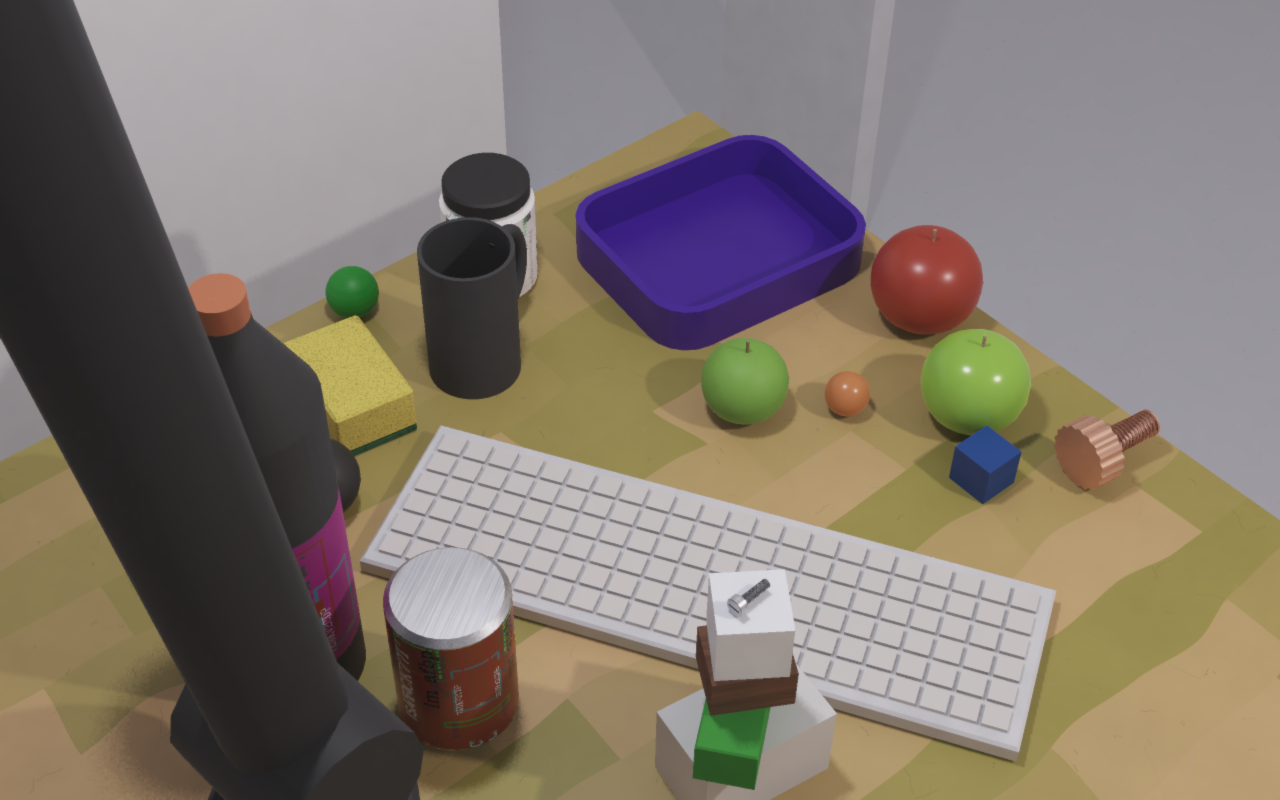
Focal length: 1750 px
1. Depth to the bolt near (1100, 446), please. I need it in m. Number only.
1.18
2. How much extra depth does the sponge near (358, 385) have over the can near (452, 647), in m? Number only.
0.24
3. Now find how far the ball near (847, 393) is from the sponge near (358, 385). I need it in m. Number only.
0.34
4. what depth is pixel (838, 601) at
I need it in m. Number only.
1.12
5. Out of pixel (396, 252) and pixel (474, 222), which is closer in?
pixel (474, 222)
